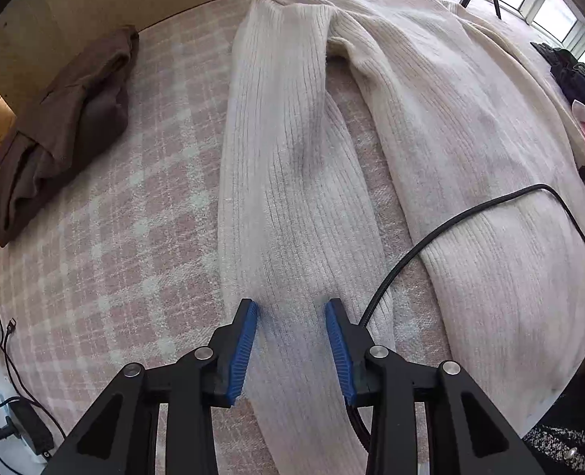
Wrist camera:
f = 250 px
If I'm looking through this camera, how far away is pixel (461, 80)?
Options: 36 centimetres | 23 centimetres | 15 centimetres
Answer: 15 centimetres
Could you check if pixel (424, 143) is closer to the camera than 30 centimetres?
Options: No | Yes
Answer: Yes
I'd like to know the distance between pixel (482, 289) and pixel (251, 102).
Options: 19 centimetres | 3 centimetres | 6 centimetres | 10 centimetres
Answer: 19 centimetres
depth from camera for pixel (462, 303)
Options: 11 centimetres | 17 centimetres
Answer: 11 centimetres
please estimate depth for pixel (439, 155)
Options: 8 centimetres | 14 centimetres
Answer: 14 centimetres
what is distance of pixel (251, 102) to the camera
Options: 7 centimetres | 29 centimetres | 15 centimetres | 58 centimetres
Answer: 15 centimetres
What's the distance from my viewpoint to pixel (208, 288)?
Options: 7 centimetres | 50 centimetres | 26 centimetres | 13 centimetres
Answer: 13 centimetres
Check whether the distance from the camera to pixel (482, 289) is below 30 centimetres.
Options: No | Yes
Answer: Yes
